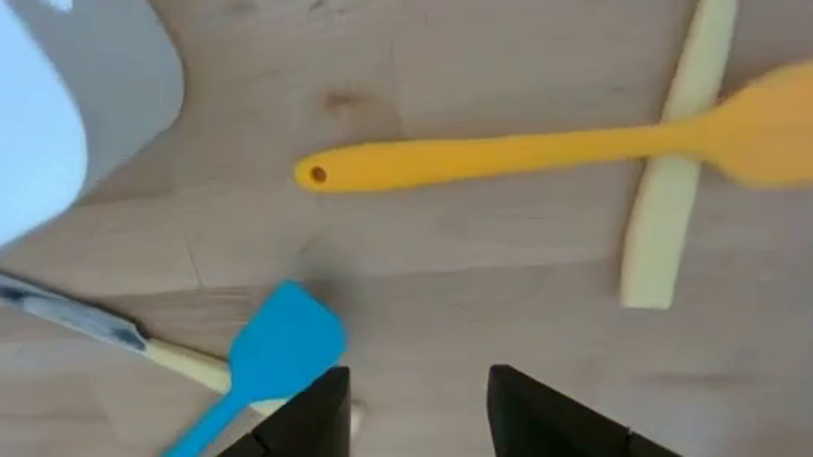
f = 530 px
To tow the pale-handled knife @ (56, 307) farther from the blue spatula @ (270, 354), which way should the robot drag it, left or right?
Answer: Left.
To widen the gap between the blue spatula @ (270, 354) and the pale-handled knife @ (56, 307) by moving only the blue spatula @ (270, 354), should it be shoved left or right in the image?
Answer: Right.
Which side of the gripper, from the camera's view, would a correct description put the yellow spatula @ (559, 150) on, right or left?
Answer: Right.
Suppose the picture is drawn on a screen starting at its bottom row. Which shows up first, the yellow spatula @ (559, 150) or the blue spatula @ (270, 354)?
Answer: The blue spatula.
